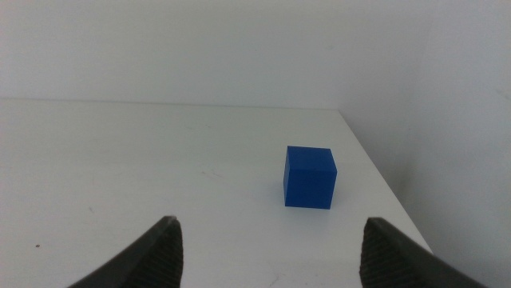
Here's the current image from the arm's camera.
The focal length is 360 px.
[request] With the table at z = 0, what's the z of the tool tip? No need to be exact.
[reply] 16 centimetres
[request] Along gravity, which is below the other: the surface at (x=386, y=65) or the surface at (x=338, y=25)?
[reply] the surface at (x=386, y=65)
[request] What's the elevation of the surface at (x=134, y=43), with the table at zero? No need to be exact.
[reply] 10 centimetres
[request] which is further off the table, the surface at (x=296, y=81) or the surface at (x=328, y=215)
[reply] the surface at (x=296, y=81)
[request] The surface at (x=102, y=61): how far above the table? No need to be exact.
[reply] 7 centimetres
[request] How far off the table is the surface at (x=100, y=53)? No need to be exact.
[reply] 8 centimetres
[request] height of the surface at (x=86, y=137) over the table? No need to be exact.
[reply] 0 centimetres
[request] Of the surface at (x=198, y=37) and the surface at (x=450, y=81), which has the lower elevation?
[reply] the surface at (x=450, y=81)
